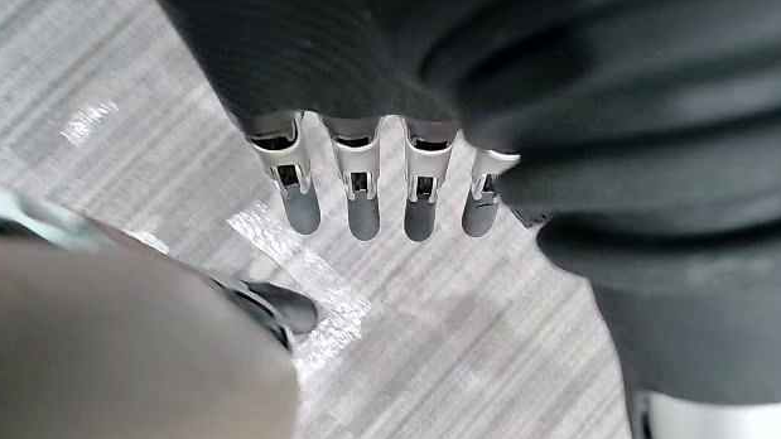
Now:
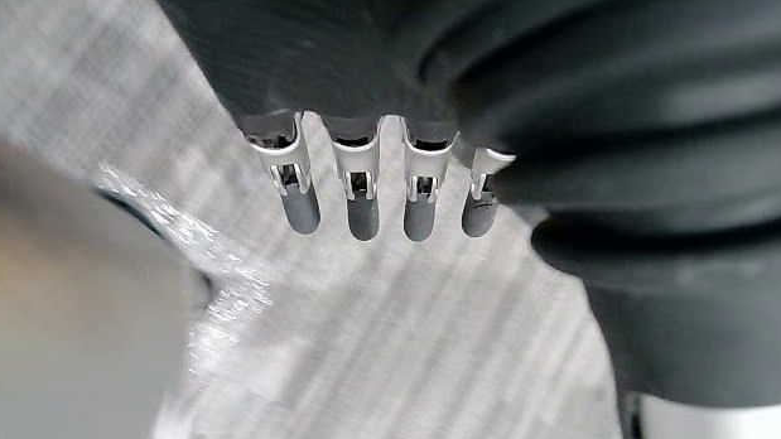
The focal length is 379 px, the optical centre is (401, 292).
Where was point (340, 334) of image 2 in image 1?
[414, 376]
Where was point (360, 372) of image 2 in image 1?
[425, 415]
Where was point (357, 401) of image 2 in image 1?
out of view
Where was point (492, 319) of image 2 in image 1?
[563, 389]
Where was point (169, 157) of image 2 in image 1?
hidden
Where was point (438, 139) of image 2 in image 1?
on the gripper
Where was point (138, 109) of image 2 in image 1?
hidden
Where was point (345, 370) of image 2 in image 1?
[412, 410]
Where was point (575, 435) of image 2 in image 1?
out of view
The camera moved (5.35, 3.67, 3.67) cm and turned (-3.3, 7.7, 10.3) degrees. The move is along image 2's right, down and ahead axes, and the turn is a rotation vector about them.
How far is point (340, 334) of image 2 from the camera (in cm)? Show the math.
Same point in image 1: (414, 376)
Lens distortion: small
With the camera's turn undone = (414, 376) rotated by (3.3, -7.7, -10.3) degrees = (376, 355)
Shift in x = 376 - 340 = 36 px
Pixels from centre = 376 - 401 = -25 px
Depth = (focal length · move right - pixels from centre · move ahead) / shift = (379 · 5.35 - (-25) · 3.67) / 36 = (2027.65 - (-91.75)) / 36 = 2119.4 / 36 = 58.9 cm
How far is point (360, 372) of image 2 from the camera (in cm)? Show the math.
Same point in image 1: (425, 415)
Lens distortion: small
With the camera's turn undone = (425, 415) rotated by (3.3, -7.7, -10.3) degrees = (394, 389)
Shift in x = 394 - 360 = 34 px
Pixels from centre = 394 - 401 = -7 px
Depth = (focal length · move right - pixels from centre · move ahead) / shift = (379 · 5.35 - (-7) · 3.67) / 34 = (2027.65 - (-25.69)) / 34 = 2053.34 / 34 = 60.4 cm
